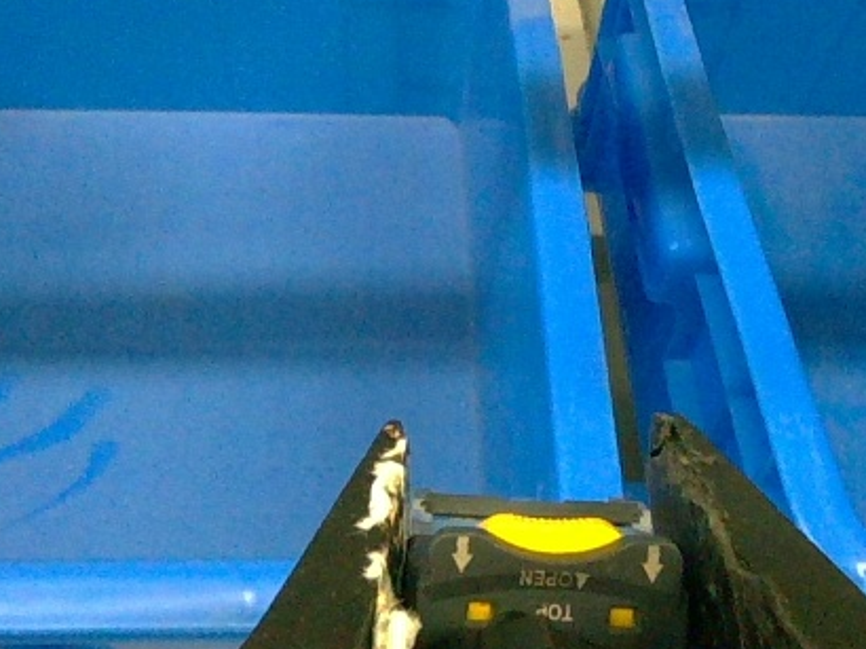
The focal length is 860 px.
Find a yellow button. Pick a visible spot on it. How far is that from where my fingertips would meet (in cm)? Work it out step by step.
Where the fingertips would meet: at (534, 456), depth ≈ 10.0 cm
Yellow button: at (554, 535), depth ≈ 8.4 cm
Ahead = object depth − fingertip depth = 8.4 − 10.0 = -1.6 cm
Right of the fingertips ≈ 0.1 cm
Down from the fingertips ≈ 0.4 cm
Straight-line distance = √(ahead² + right² + down²) = √((-1.6)² + 0.1² + 0.4²) = 1.7 cm
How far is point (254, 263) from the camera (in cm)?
42.8
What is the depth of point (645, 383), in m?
0.330
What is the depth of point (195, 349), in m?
0.399
